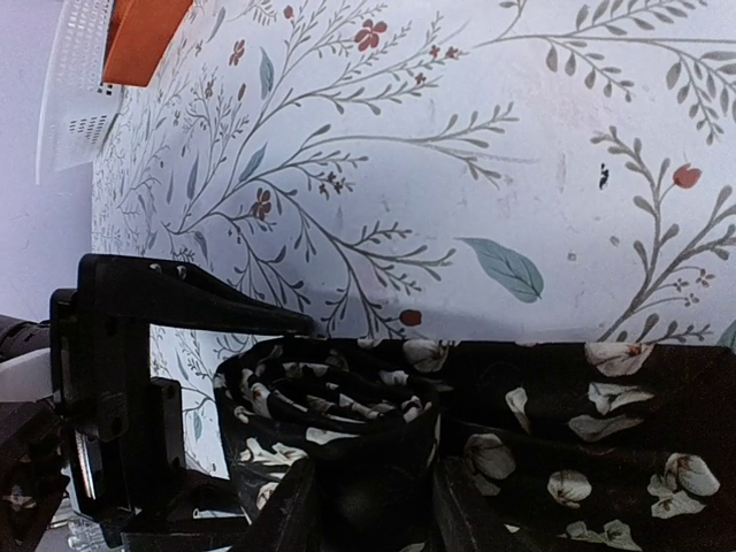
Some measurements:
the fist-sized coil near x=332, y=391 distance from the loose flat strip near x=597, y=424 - 6.9 cm
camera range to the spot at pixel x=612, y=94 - 7.4 cm
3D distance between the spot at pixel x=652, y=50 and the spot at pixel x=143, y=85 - 40.0 cm
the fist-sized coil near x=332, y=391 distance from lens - 10.5 cm
